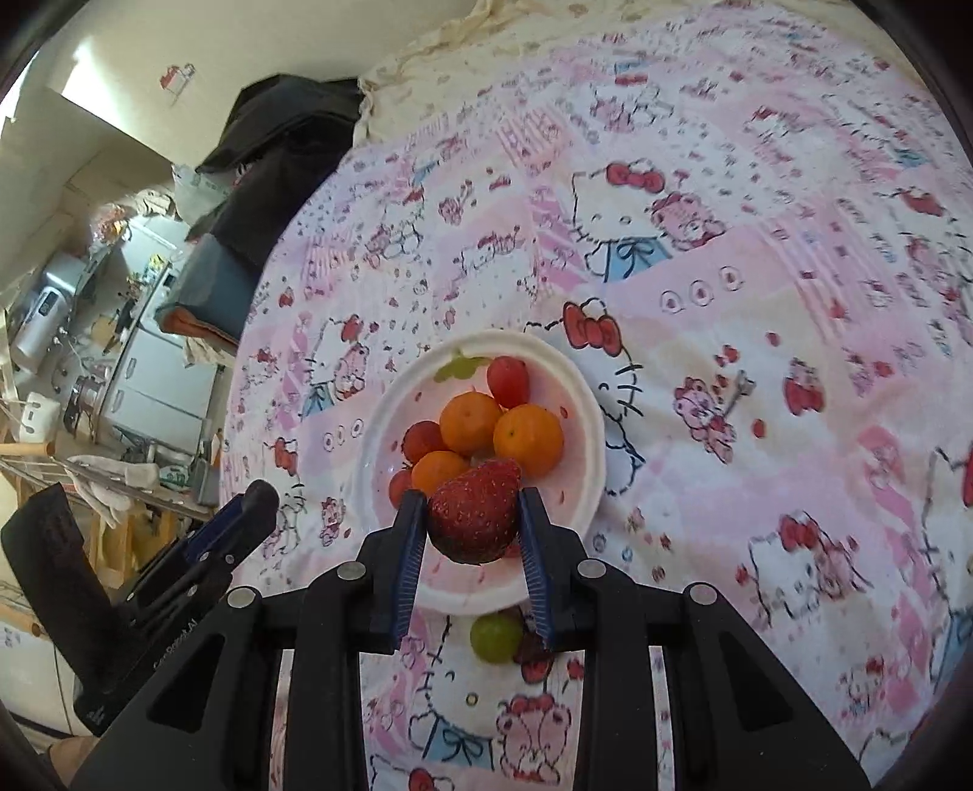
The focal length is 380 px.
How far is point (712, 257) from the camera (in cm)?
19.2
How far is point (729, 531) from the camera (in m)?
0.143
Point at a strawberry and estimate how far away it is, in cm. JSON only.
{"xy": [474, 509], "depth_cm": 11.3}
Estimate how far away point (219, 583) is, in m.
0.135
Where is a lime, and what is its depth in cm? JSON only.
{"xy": [498, 633], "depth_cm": 18.9}
